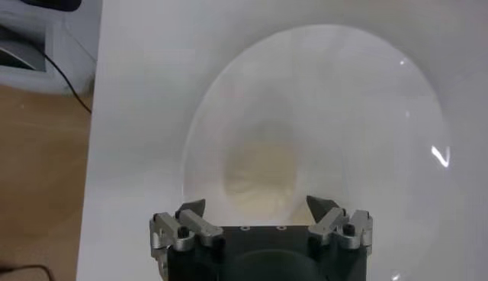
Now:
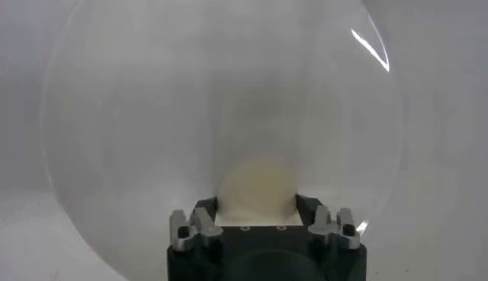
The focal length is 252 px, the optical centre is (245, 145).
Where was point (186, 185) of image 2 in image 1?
[268, 211]
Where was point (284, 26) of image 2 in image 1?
[366, 98]
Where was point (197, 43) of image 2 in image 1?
[298, 103]
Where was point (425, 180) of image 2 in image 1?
[456, 239]
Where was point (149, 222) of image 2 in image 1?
hidden
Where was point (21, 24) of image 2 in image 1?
[175, 73]
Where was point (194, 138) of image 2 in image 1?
[281, 176]
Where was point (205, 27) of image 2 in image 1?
[306, 92]
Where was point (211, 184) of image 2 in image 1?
[286, 214]
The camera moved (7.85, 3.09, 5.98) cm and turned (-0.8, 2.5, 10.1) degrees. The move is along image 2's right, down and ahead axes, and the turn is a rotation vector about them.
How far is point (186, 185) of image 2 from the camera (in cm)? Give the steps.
Match in image 1: (268, 211)
Lens distortion: small
Corrected for the turn = (268, 211) rotated by (0.8, -2.5, -10.1) degrees = (268, 203)
Disparity in x = 268 - 186 = 82 px
Pixels from centre = 268 - 245 = 23 px
Depth = (focal length × move right - pixels from centre × move ahead) / disparity = (252 × 7.85 - 23 × 5.98) / 82 = (1978.2 - 137.54) / 82 = 1840.66 / 82 = 22.4 cm
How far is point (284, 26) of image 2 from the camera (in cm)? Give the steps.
Match in image 1: (366, 98)
Lens distortion: small
Corrected for the turn = (366, 98) rotated by (0.8, -2.5, -10.1) degrees = (343, 76)
Disparity in x = 343 - 284 = 59 px
Pixels from centre = 343 - 245 = 98 px
Depth = (focal length × move right - pixels from centre × move ahead) / disparity = (252 × 7.85 - 98 × 5.98) / 59 = (1978.2 - 586.04) / 59 = 1392.16 / 59 = 23.6 cm
